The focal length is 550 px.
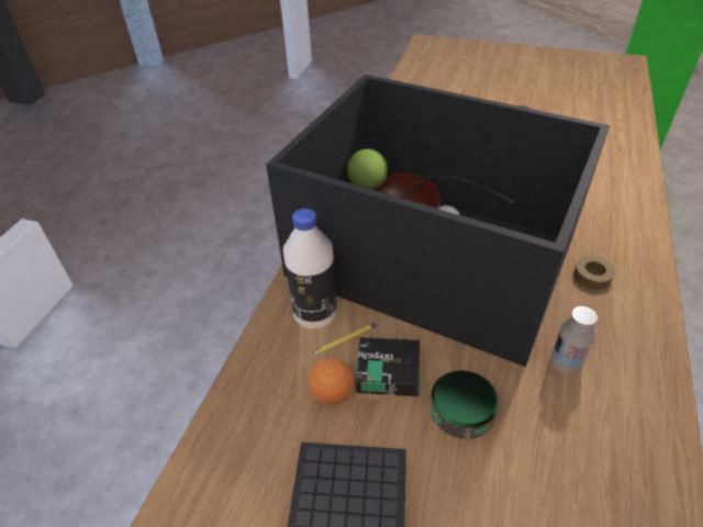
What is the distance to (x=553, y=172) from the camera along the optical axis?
0.881 metres

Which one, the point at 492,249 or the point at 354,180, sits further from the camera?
the point at 354,180

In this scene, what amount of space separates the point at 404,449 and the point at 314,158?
17.55 inches

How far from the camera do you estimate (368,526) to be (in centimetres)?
60.6

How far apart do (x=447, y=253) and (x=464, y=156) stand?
302 mm

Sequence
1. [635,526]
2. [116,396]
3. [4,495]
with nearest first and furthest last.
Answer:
[635,526]
[4,495]
[116,396]

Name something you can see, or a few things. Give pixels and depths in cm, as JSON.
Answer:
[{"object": "bottle", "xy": [575, 340], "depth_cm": 71.4}, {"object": "pen", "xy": [347, 337], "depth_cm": 80.6}]

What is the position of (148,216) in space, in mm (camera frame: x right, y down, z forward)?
(-823, -190, 2241)

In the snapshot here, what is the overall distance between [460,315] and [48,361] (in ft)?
4.885

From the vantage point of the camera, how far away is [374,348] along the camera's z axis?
2.508ft

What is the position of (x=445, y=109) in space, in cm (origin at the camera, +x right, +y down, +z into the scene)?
(15.3, -25.2, 89.9)

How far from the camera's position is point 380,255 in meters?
0.763

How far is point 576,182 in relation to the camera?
2.863 ft

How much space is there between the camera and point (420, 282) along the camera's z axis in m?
0.760

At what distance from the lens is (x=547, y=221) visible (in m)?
0.944

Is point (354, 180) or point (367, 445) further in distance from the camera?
point (354, 180)

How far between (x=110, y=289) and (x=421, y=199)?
1.401 meters

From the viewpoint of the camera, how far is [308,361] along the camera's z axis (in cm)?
78.6
